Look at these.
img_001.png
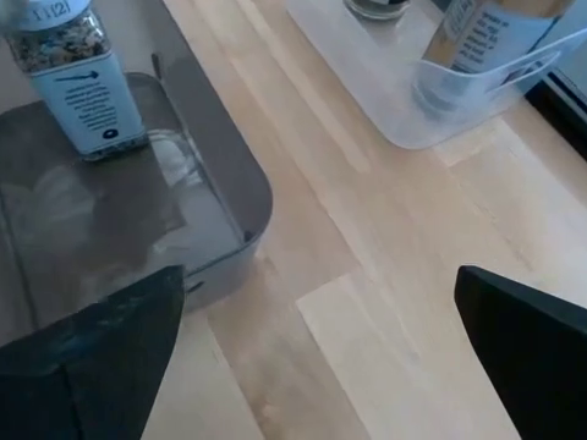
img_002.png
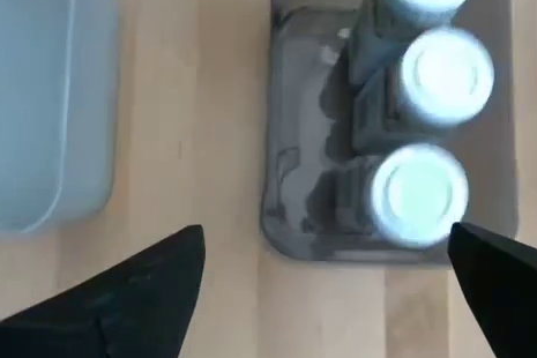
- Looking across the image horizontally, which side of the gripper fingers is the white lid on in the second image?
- Right
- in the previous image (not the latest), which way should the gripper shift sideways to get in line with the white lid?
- Left
